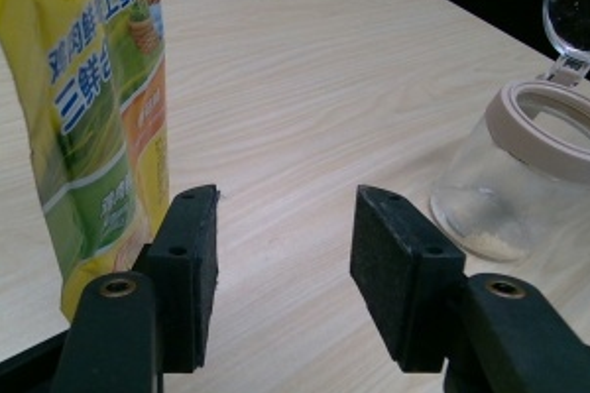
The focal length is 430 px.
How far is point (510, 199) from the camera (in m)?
0.257
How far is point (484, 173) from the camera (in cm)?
26.2
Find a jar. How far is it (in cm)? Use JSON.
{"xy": [547, 148], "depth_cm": 22.6}
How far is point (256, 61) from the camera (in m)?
0.405
